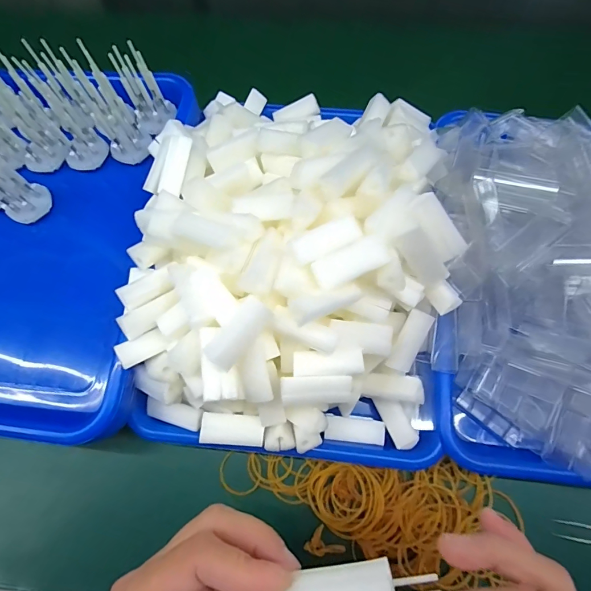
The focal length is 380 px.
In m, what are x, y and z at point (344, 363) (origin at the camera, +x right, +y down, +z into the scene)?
(0.031, 0.044, 0.244)

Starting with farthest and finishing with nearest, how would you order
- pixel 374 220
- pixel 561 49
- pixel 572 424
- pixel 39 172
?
1. pixel 561 49
2. pixel 39 172
3. pixel 572 424
4. pixel 374 220

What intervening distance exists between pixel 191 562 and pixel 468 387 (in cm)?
22.7

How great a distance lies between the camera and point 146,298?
26.2 cm

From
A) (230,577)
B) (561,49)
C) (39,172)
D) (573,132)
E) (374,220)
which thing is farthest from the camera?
(561,49)

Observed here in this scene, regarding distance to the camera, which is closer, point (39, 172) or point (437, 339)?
point (437, 339)

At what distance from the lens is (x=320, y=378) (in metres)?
0.242

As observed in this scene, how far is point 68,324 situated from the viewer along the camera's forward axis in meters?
0.455

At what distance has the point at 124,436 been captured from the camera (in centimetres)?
30.9

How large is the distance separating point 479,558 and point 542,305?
7.22 inches

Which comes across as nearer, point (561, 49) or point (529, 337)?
point (529, 337)

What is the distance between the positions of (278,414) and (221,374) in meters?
0.060

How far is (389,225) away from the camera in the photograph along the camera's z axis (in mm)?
233

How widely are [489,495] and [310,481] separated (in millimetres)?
137

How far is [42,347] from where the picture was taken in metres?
0.437

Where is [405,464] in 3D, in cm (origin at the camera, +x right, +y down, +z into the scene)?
(8.0, 12.3, 27.5)

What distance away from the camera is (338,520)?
0.909ft

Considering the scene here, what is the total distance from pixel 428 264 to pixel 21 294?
42.1cm

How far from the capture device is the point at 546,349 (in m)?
0.274

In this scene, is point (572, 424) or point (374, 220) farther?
point (572, 424)

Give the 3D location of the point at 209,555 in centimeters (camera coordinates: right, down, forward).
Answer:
(-3.7, 11.2, 16.2)

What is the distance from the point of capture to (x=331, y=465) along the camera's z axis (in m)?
0.289

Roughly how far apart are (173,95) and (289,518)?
0.395 metres
